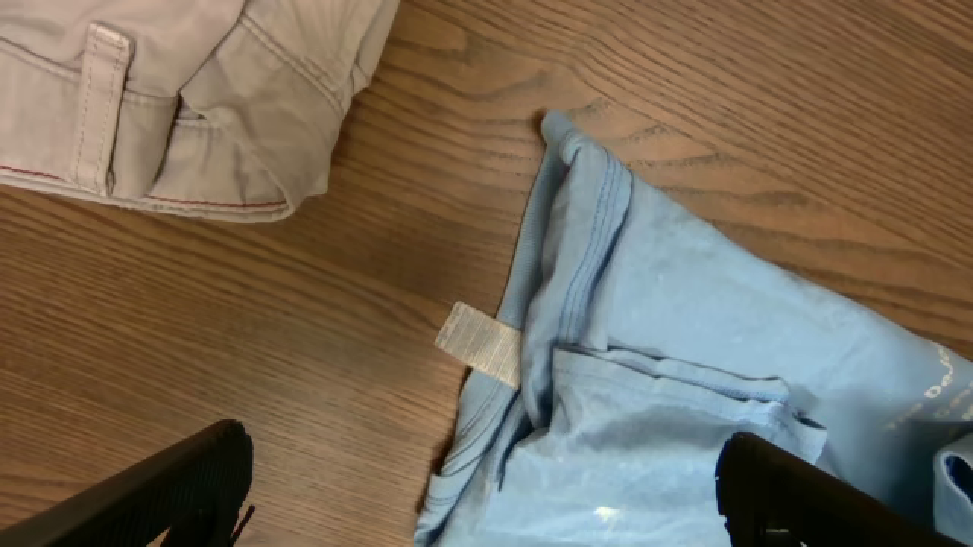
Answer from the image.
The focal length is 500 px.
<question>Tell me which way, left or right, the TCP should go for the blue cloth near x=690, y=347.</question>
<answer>right</answer>
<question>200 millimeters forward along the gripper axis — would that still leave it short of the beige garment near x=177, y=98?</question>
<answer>no</answer>
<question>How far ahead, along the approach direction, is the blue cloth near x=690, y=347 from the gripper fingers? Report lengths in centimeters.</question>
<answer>13.7 centimeters</answer>
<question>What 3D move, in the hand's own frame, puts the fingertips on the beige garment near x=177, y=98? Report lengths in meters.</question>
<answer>0.105 meters to the left, 0.053 meters up, 0.105 meters forward</answer>
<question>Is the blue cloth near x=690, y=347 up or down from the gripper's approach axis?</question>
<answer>down</answer>
